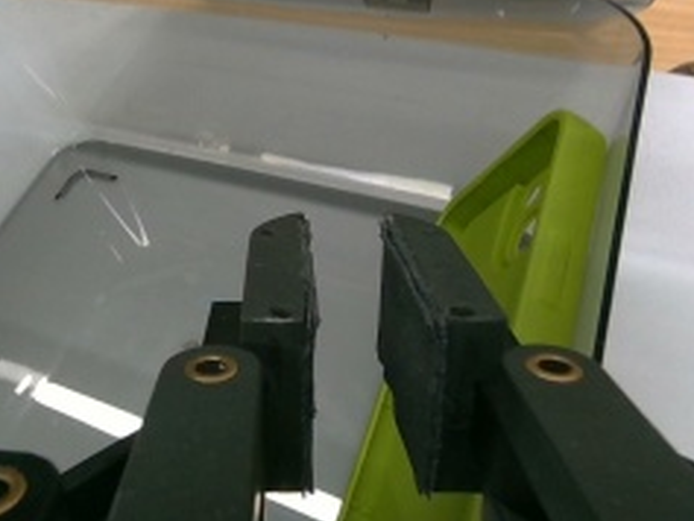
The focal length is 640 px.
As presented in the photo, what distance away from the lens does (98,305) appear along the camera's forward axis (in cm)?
23.6

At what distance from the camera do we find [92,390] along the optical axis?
0.712ft

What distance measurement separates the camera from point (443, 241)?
0.324 feet

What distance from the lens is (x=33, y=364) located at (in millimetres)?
225

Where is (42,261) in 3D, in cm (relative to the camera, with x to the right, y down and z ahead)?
(-12.5, 0.1, 25.0)

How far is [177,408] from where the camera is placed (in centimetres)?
6.4

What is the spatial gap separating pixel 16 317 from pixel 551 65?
239mm

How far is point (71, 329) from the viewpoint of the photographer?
232mm

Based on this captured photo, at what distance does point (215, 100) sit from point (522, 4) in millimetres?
161

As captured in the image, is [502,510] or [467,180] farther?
[467,180]

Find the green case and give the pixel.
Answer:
(522, 218)

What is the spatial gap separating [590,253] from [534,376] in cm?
7.9

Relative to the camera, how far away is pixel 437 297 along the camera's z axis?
0.273 ft

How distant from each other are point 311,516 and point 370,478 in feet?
0.070

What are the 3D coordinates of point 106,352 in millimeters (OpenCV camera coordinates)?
(-87, 33, 225)

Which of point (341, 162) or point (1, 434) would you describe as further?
point (341, 162)

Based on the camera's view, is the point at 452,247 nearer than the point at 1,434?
Yes

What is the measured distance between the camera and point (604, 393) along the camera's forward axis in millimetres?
70
